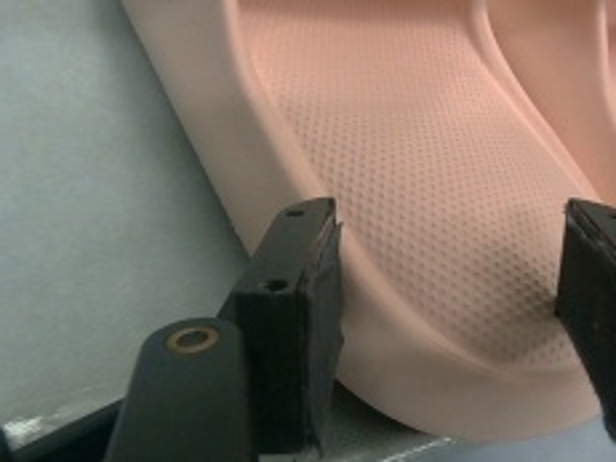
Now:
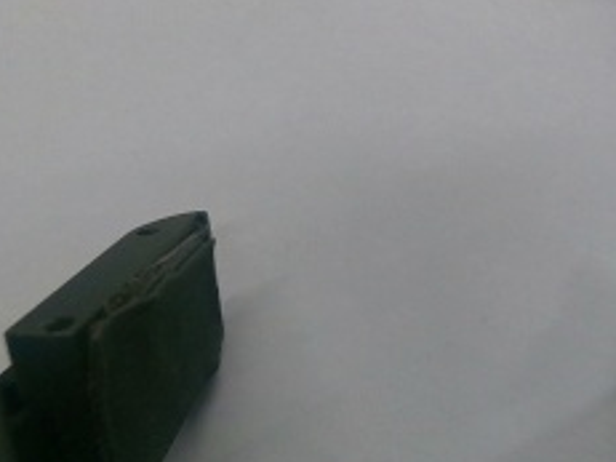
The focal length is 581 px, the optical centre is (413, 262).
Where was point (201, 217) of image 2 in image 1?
on the gripper
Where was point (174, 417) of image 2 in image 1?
on the gripper
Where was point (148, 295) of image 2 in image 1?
on the gripper
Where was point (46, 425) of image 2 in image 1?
on the gripper
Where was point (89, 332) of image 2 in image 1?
on the gripper
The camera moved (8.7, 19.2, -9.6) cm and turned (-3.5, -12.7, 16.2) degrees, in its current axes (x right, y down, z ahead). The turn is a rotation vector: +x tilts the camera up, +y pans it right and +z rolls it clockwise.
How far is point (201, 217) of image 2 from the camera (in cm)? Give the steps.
Same point in image 1: it moves with the camera, so can't triangulate
Depth by eye ≈ 9.1 cm
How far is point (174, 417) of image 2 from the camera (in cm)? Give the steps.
Same point in image 1: it moves with the camera, so can't triangulate
Depth by eye ≈ 7.6 cm
